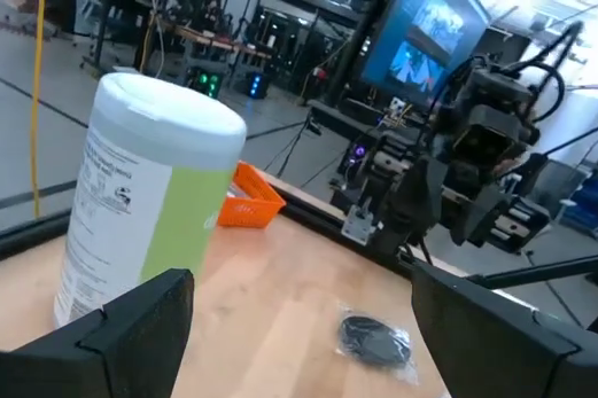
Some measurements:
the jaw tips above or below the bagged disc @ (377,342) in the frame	above
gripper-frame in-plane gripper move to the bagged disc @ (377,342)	right 4.9 inches and down 10.1 inches
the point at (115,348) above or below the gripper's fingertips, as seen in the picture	below
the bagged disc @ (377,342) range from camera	18.1 inches
